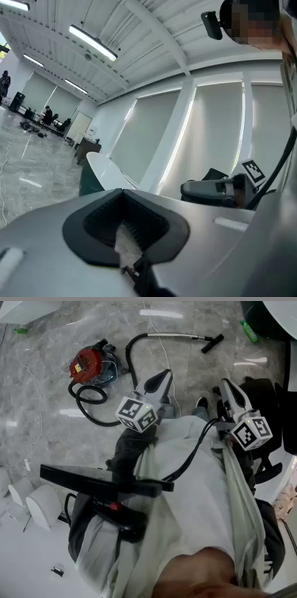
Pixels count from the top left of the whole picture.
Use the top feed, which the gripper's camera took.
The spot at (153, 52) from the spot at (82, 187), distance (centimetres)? approx 295.0 cm
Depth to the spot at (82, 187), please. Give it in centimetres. Depth: 131.6 cm.
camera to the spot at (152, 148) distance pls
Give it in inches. Somewhere near 81.4 in.
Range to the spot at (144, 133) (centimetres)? The camera is 237.3 cm from the spot at (144, 133).
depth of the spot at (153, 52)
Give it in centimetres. Close to 174.9 cm.
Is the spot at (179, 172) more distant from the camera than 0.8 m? Yes
